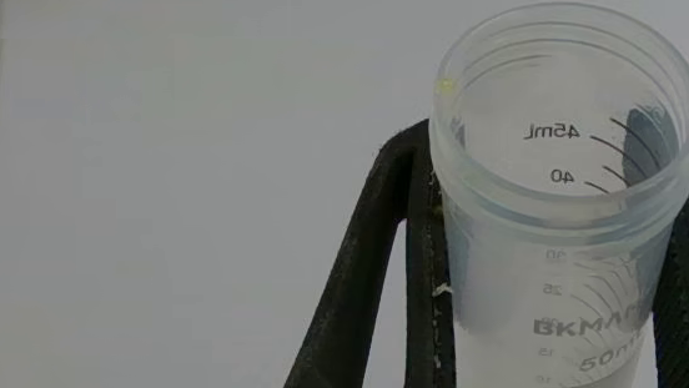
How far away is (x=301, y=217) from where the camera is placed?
1.150 feet

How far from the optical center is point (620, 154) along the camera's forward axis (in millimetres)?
153

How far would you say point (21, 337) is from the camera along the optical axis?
1.187ft

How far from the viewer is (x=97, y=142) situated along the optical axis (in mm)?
373

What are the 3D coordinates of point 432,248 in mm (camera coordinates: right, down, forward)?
(15, 9, 139)

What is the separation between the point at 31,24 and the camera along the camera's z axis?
390mm

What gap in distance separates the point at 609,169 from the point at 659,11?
21.9cm

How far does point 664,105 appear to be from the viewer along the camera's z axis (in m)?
0.139

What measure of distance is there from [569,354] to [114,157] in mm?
267

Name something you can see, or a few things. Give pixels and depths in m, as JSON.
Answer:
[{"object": "tube", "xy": [564, 220], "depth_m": 0.122}]

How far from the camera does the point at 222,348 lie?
1.133 feet

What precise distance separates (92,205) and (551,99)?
0.848 ft

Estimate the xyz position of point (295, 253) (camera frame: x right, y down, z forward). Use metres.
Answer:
(-0.019, 0.025, 0.348)

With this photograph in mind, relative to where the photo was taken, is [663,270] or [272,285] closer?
[663,270]

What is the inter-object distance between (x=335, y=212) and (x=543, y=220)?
0.228 metres

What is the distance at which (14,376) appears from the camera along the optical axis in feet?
1.180

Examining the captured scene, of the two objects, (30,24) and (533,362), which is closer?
(533,362)

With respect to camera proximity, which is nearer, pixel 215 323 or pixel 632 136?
pixel 632 136
